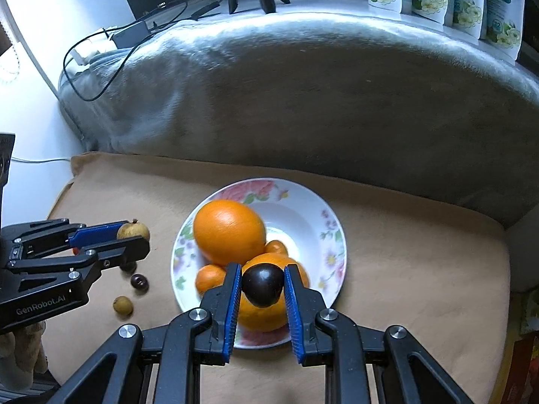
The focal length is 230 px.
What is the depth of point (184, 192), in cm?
31.9
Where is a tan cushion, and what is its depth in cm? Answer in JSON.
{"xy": [408, 275], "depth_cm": 19.8}
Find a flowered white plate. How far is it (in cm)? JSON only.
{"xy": [318, 219], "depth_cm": 23.2}
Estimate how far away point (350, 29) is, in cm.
12.0
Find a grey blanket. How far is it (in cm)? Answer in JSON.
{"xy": [333, 95], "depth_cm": 17.0}
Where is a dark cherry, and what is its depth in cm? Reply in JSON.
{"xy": [262, 285], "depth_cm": 11.3}
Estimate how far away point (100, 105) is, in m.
0.277
